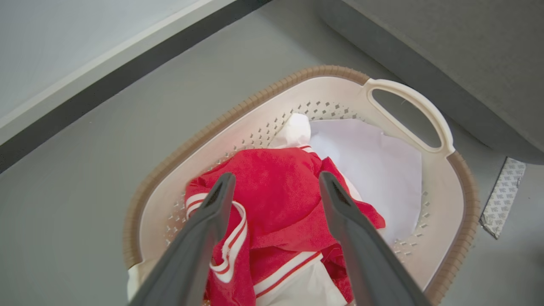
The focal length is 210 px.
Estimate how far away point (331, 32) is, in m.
0.468
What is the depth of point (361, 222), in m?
0.075
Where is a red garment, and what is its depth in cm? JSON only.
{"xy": [278, 238], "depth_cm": 19.6}
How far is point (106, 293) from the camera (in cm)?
27.3
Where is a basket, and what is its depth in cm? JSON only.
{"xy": [325, 92], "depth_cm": 25.7}
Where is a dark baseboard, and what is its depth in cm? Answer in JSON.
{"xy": [69, 111], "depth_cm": 33.9}
